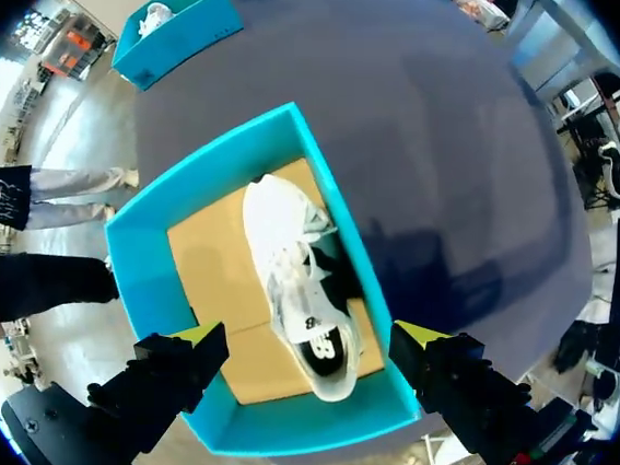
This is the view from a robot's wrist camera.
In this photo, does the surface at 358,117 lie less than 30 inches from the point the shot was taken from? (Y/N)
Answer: Y
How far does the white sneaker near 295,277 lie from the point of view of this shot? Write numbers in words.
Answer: ten inches
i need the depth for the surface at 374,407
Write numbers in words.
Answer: nine inches
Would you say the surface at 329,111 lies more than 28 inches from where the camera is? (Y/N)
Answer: N
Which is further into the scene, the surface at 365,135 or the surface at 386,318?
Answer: the surface at 365,135
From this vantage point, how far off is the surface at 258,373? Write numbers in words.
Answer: thirteen inches
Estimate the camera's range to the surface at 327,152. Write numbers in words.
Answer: thirteen inches
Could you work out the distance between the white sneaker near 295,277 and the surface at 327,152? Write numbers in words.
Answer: eight inches
